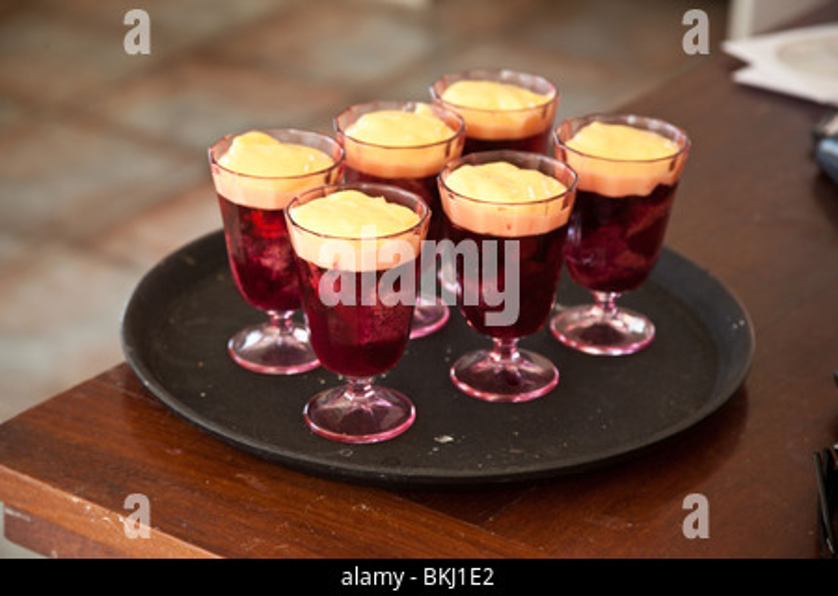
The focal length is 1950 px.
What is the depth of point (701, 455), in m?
1.021
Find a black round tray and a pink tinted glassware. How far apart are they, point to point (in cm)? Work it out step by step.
Black round tray: at (446, 416), depth ≈ 105.0 cm
Pink tinted glassware: at (358, 321), depth ≈ 100.5 cm
Offset across the image ≈ 6.9 cm
Depth offset = 105.0 − 100.5 = 4.5 cm
Total distance = √(offset across the image² + depth offset²) = √(6.9² + 4.5²) = 8.2 cm
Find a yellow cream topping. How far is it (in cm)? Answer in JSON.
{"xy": [356, 231], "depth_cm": 98.8}
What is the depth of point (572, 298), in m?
1.188
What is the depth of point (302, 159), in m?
1.070
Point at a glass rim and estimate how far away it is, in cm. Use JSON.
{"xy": [364, 189], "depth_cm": 103.8}
